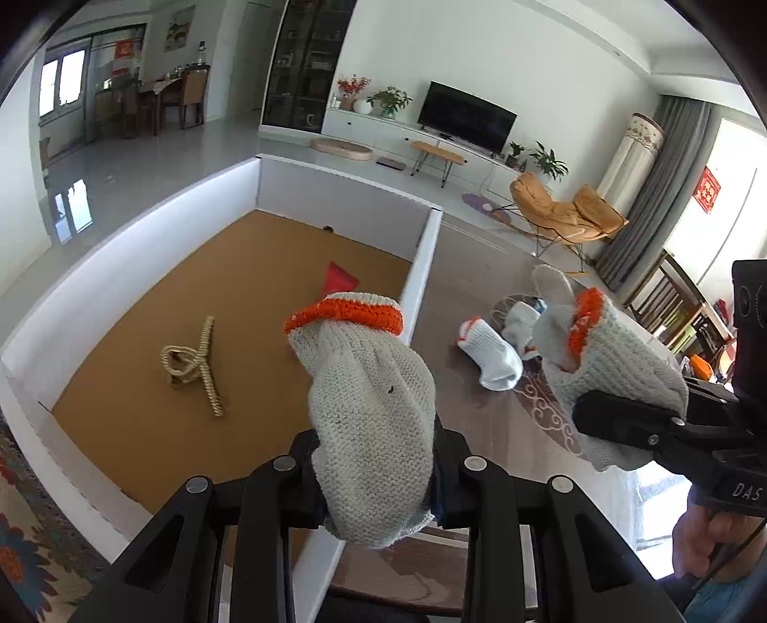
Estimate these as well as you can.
Query: Can I get the width of the knit glove seen at (x=371, y=394) (m)? Just the number.
Result: 0.037
Query: Estimate how far from the lens the knit glove seen at (x=371, y=394) is. Report lengths in m. Just the number.
Result: 0.088
